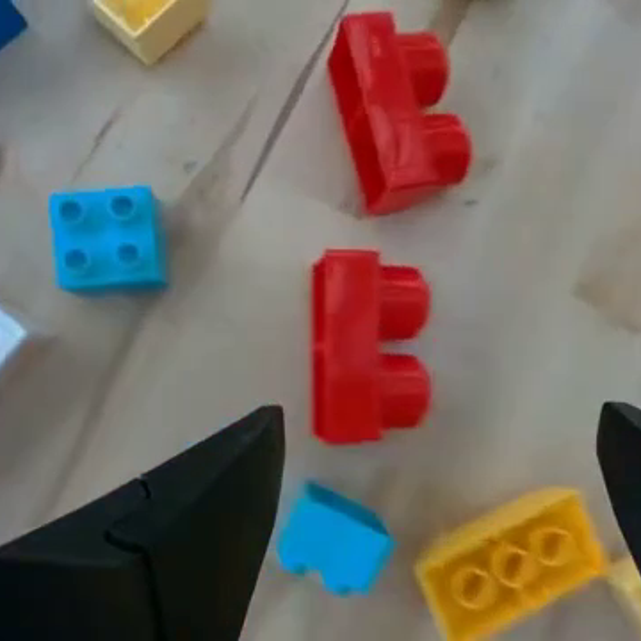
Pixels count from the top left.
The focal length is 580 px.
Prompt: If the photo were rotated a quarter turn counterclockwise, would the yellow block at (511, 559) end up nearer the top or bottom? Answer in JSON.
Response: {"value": "top"}

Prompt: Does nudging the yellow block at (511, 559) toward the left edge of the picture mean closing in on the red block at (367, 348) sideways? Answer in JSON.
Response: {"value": "yes"}

